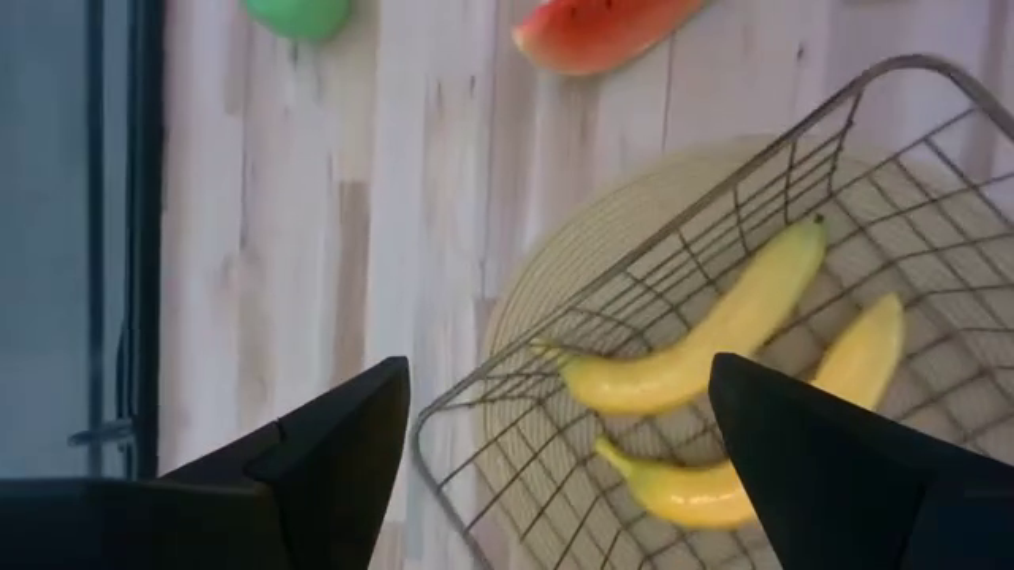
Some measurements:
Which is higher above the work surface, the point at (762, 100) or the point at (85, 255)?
the point at (85, 255)
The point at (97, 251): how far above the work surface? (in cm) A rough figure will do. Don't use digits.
two centimetres
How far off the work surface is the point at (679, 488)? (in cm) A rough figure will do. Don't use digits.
three centimetres
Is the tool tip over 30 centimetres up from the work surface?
no
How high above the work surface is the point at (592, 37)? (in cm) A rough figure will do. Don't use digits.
five centimetres
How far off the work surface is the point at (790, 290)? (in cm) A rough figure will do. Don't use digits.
four centimetres
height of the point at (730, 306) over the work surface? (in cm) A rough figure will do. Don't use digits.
four centimetres
